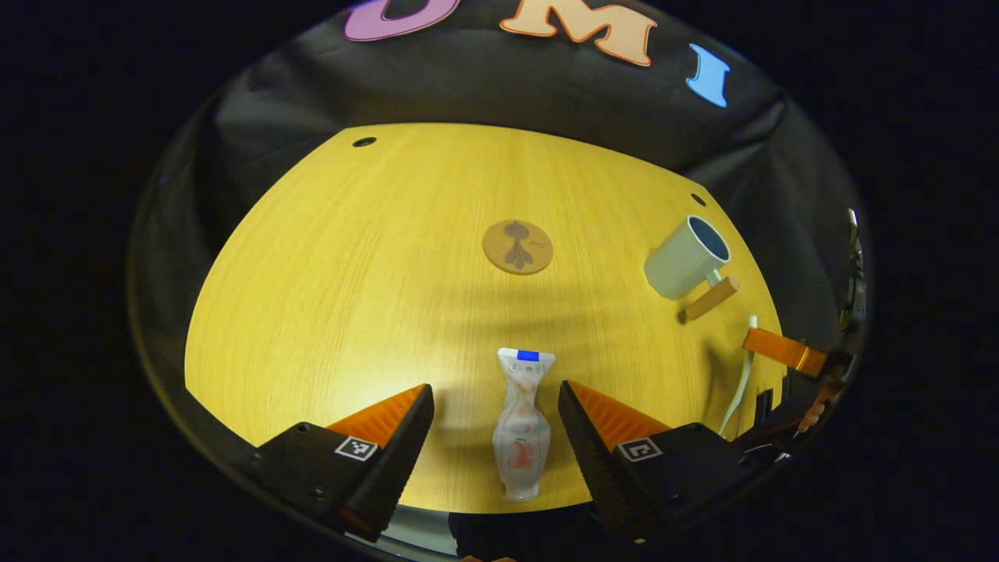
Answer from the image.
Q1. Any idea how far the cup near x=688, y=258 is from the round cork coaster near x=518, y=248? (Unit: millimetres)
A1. 203 millimetres

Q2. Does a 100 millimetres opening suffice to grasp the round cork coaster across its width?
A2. yep

